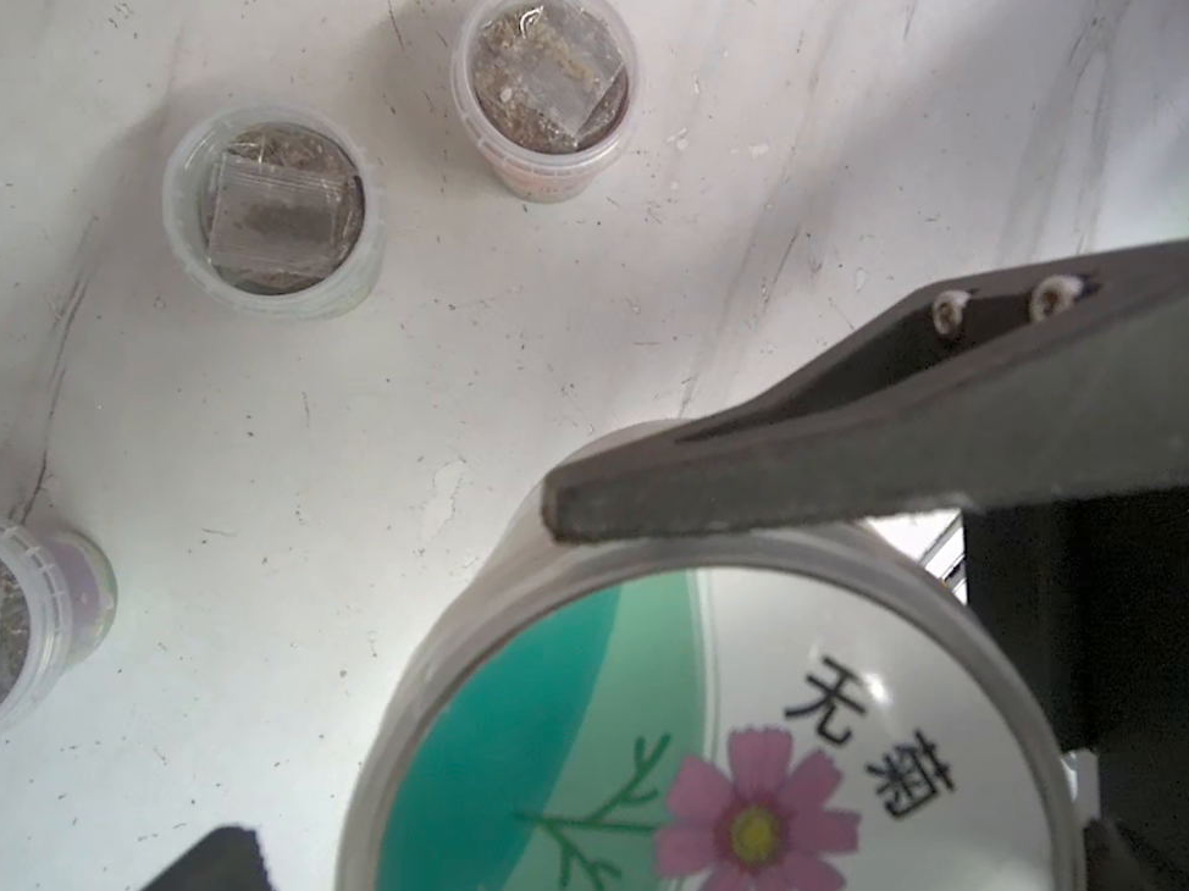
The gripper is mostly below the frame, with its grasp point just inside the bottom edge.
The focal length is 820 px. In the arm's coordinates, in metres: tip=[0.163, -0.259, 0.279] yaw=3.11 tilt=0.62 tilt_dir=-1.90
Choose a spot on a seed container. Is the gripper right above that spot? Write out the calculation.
Seed container: pixel (704, 869)
Going straight down, the gripper lands at: (682, 875)
Error right in the picture ≈ 0.001 m
Error up in the picture ≈ 0.003 m
Picture right, in the arm's axes = (cos(yaw), sin(yaw)) = (cos(3.11), sin(3.11)) = (-1.000, 0.032)
Picture up, in the arm's axes = (-sin(yaw), cos(yaw)) = (-0.032, -1.000)
Move = error right × picture right + error up × picture up = 0.001 × (-1.000, 0.032) + 0.003 × (-0.032, -1.000) = (-0.001, -0.003) m
Goal = tip + move = (0.163, -0.259) + (-0.001, -0.003) = (0.162, -0.262) m
Length of the move = √((-0.001)² + (-0.003)²) = 0.003 m
Lined up (within 0.02 m)? 0.003 < 0.02, so yes
